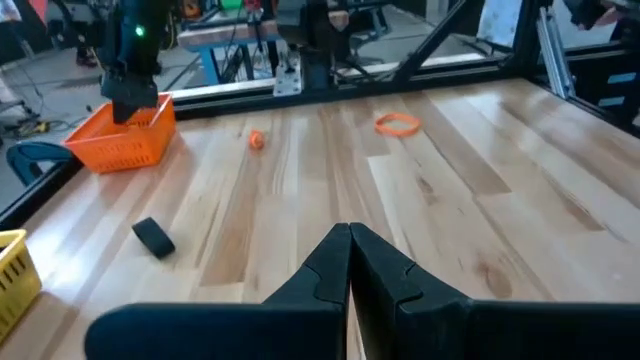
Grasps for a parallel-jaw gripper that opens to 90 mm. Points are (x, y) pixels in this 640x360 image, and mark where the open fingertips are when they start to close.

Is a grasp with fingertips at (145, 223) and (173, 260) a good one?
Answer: Yes

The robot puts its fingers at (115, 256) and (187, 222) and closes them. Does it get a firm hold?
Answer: Yes

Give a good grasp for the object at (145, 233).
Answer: [[135, 254], [175, 230]]

